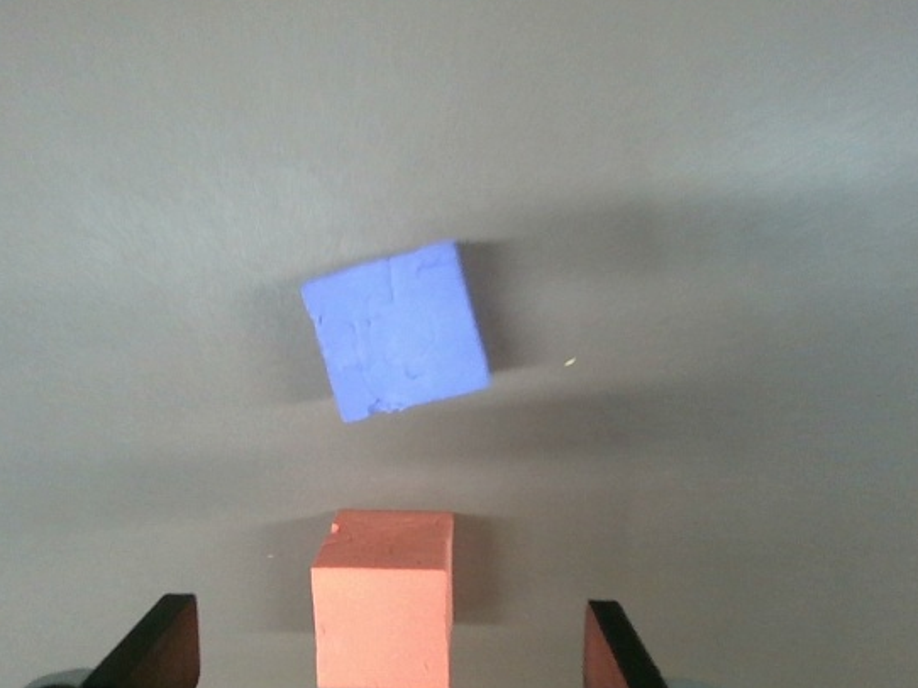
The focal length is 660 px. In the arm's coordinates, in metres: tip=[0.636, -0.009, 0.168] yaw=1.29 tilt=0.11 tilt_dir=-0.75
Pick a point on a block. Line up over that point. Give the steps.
Block: pixel (397, 329)
Going straight down, the gripper lands at: (429, 451)
Offset right in the picture ~ -0.008 m
Offset up in the picture ~ 0.066 m
Picture right, in the arm's axes = (cos(yaw), sin(yaw)) = (cos(1.29), sin(1.29)) = (0.277, 0.961)
Picture up, in the arm's axes = (-sin(yaw), cos(yaw)) = (-0.961, 0.277)
Move = offset right * picture right + offset up * picture up = -0.008 * (0.277, 0.961) + 0.066 * (-0.961, 0.277) = (-0.066, 0.011) m
New position = tip + move = (0.636, -0.009) + (-0.066, 0.011) = (0.570, 0.002) m
Distance to move = sqrt((-0.066)**2 + 0.011**2) = 0.067 m
Already lined up (within 0.02 m)? 0.067 >= 0.02, so no
